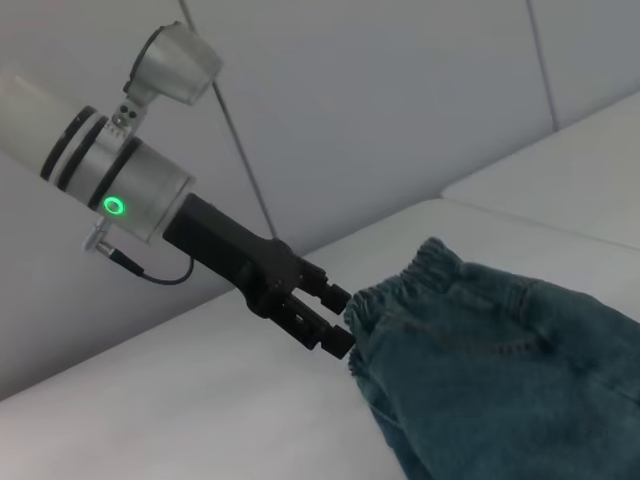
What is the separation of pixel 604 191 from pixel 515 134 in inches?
8.97

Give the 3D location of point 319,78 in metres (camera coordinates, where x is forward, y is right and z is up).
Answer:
(0.843, -0.001, 0.180)

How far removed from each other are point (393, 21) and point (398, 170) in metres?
0.172

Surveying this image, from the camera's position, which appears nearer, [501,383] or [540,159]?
[501,383]

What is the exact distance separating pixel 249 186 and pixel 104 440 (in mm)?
330

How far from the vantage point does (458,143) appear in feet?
3.053

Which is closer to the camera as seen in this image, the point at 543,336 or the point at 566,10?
the point at 543,336

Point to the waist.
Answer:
[414,282]

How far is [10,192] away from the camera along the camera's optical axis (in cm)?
76.1

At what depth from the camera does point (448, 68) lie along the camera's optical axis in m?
0.896

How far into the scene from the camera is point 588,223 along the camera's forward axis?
69.2 cm

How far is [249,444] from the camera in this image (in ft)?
1.786

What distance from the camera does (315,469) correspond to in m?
0.488

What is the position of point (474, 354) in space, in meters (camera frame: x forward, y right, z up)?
(0.524, 0.109, -0.080)

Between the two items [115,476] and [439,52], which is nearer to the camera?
[115,476]

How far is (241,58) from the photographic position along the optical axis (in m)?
0.807

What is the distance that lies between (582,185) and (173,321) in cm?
46.5

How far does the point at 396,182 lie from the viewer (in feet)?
3.001
